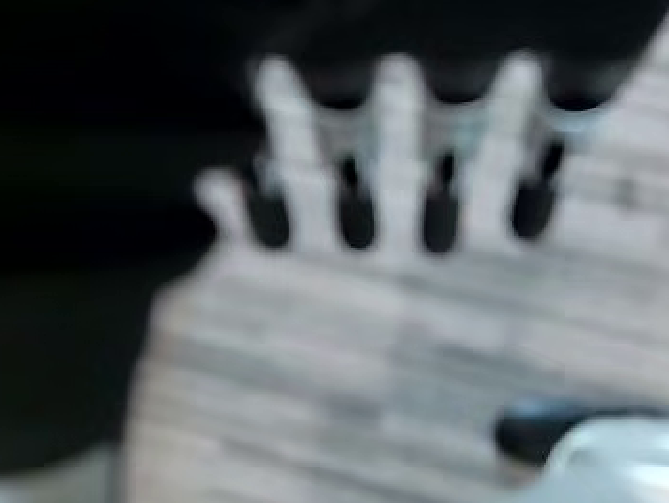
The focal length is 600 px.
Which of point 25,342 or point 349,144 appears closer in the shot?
point 25,342

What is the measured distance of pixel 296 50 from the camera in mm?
81

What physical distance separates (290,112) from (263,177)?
0.571 metres

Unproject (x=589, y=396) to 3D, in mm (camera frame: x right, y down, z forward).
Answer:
(263, 148, 585)

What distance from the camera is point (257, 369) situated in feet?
2.189

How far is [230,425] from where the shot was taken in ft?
2.163

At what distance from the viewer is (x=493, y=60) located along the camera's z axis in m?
0.093

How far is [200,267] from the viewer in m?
0.089

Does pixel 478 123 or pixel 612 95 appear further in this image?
pixel 478 123

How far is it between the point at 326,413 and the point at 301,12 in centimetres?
60.2

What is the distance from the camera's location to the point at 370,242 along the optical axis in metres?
0.177

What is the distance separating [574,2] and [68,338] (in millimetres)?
90

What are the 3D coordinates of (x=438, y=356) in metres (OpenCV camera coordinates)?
(0.110, 0.111, 0.627)

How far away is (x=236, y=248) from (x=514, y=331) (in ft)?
1.056

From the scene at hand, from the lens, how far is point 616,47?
8.9 cm

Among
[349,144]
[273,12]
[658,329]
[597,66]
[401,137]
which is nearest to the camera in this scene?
[273,12]

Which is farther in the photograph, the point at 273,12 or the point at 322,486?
the point at 322,486

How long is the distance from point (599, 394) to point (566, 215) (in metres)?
0.193

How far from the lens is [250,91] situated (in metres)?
0.077

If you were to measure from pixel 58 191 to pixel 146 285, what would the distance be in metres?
0.016

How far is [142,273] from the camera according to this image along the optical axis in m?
0.083

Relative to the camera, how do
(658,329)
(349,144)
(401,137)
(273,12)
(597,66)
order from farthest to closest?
(401,137), (658,329), (349,144), (597,66), (273,12)

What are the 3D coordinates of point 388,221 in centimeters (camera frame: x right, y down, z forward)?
(6.0, -3.2, 67.5)
